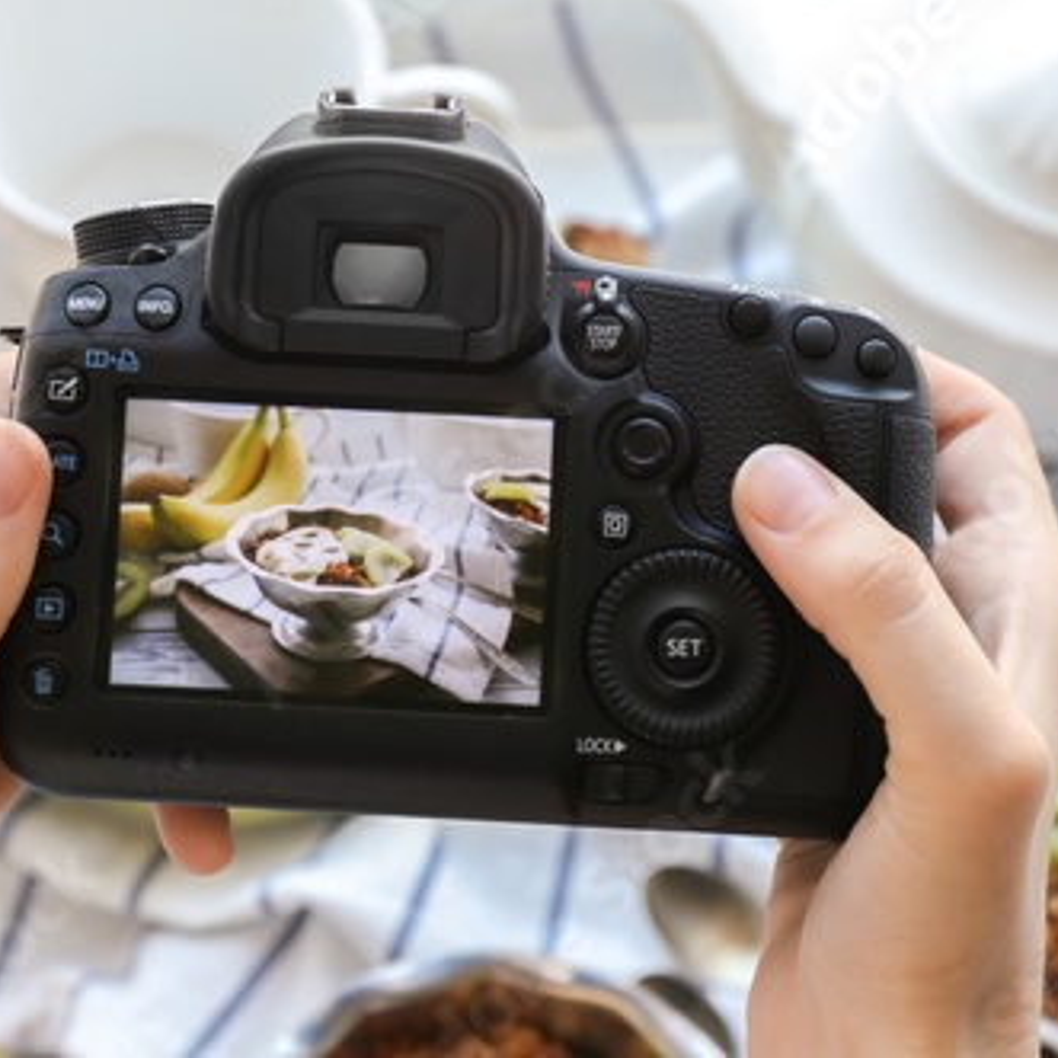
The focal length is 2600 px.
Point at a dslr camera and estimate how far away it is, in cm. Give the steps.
Location: (436, 506)
Edges: (14, 410), (928, 544)
Apparent size = sqrt((928 - 14)**2 + (544 - 410)**2) = 924 px
Real size ~ 15.5 cm
Depth = focal length * real size / apparent size = 2600 * 15.5 / 924 = 43.6 cm
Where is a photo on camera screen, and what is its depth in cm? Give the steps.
Location: (330, 554)
Edges: (116, 544), (548, 564)
Apparent size = sqrt((548 - 116)**2 + (564 - 544)**2) = 432 px
Real size ~ 7.3 cm
Depth = focal length * real size / apparent size = 2600 * 7.3 / 432 = 43.9 cm
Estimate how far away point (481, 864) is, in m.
0.633
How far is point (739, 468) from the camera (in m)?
0.439
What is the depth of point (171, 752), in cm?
43.9
